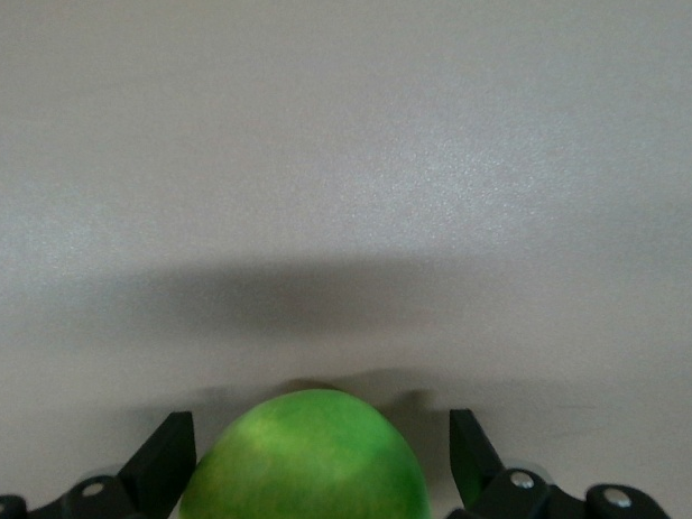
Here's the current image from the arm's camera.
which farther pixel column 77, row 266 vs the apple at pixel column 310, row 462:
Pixel column 77, row 266
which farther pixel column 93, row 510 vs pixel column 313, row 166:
Pixel column 313, row 166
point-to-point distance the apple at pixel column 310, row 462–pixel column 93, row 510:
2.1 inches
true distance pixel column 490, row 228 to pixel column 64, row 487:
8.1 inches
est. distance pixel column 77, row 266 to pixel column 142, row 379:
2.1 inches
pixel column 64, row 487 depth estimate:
7.2 inches
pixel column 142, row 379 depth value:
7.1 inches
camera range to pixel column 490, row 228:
6.6 inches
